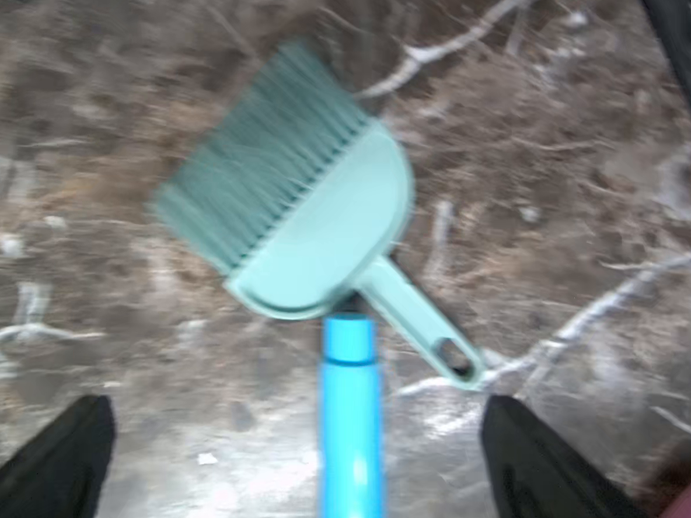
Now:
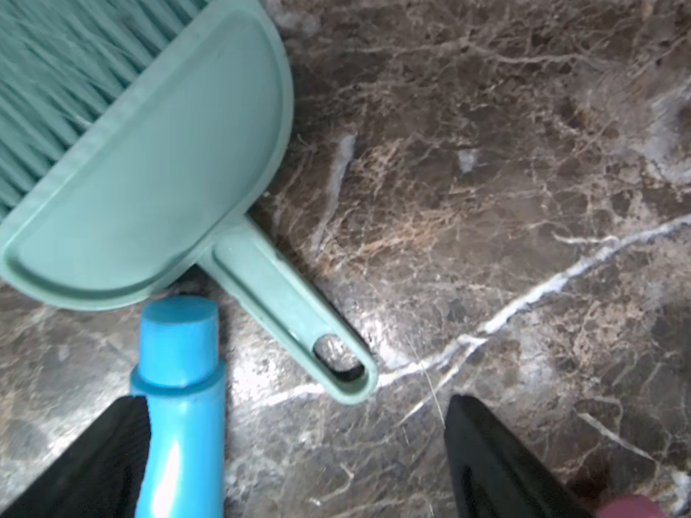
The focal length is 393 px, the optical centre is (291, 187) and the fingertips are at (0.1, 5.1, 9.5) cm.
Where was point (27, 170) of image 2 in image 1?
[255, 233]
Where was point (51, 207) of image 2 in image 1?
[267, 254]
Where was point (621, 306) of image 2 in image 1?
[668, 316]
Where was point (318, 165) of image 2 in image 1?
[425, 222]
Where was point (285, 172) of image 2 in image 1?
[406, 228]
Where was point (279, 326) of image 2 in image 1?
[411, 333]
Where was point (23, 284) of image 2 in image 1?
[252, 304]
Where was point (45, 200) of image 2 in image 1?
[263, 250]
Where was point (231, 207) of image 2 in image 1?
[374, 252]
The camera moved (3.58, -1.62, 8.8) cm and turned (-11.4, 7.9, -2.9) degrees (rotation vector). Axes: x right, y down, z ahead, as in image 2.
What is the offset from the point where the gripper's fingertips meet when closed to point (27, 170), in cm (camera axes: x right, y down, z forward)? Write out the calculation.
In image 1: (255, 233)
Lens distortion: small
With the camera's turn undone = (255, 233) rotated by (11.4, -7.9, 2.9) degrees = (199, 151)
Disparity in x = 199 - 27 = 172 px
Pixels from centre = 199 - 291 = -92 px
Depth = (focal length × move right - pixels from centre × move ahead) / disparity = (393 × 3.58 - (-92) × 8.8) / 172 = (1406.94 - (-809.6)) / 172 = 2216.54 / 172 = 12.9 cm
Right of the camera = (x - centre x) × depth / focal length = (27 - 291) × 12.9 / 393 = -8.7 cm
Down from the camera = (y - centre y) × depth / focal length = (170 - 187) × 12.9 / 393 = -0.6 cm
From the fingertips = (right, down, depth) - fingertips = (-8.7, -0.6, 12.9) - (0.1, 5.1, 9.5) = (-8.8, -5.7, 3.4) cm
Between the fingers? no
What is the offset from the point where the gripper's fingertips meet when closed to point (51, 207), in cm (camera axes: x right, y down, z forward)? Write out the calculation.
In image 1: (267, 254)
Lens distortion: small
With the camera's turn undone = (267, 254) rotated by (11.4, -7.9, 2.9) degrees = (211, 173)
Disparity in x = 211 - 51 = 160 px
Pixels from centre = 211 - 291 = -80 px
Depth = (focal length × move right - pixels from centre × move ahead) / disparity = (393 × 3.58 - (-80) × 8.8) / 160 = (1406.94 - (-704)) / 160 = 2110.94 / 160 = 13.2 cm
Right of the camera = (x - centre x) × depth / focal length = (51 - 291) × 13.2 / 393 = -8.1 cm
Down from the camera = (y - centre y) × depth / focal length = (207 - 187) × 13.2 / 393 = 0.7 cm
From the fingertips = (right, down, depth) - fingertips = (-8.1, 0.7, 13.2) - (0.1, 5.1, 9.5) = (-8.2, -4.4, 3.7) cm
Between the fingers? no
